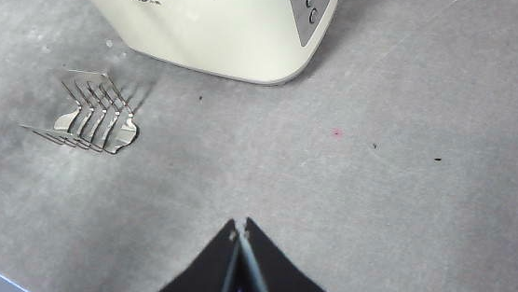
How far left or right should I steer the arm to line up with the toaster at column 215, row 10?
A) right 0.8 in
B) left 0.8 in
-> B) left 0.8 in
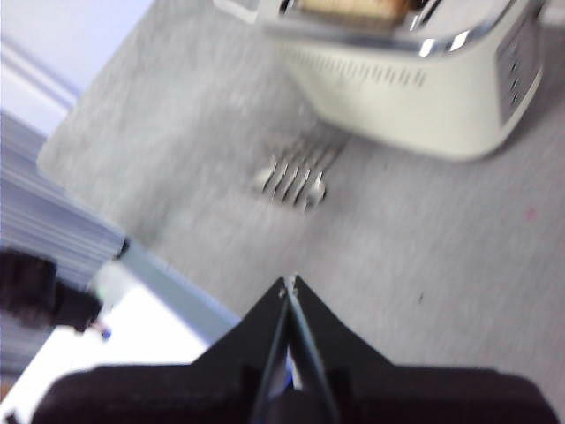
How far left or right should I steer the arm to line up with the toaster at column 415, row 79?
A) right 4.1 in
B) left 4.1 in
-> A) right 4.1 in
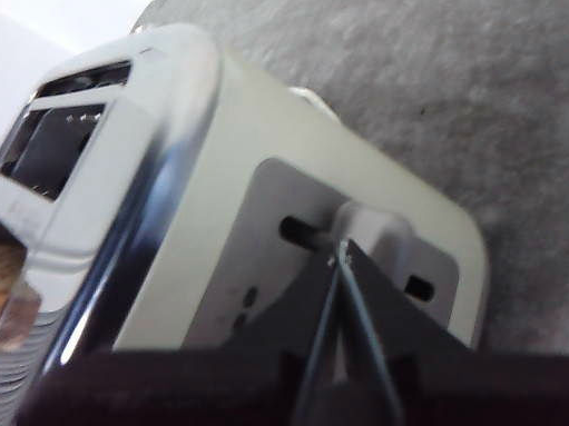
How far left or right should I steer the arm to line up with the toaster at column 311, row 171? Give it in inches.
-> left 0.4 in
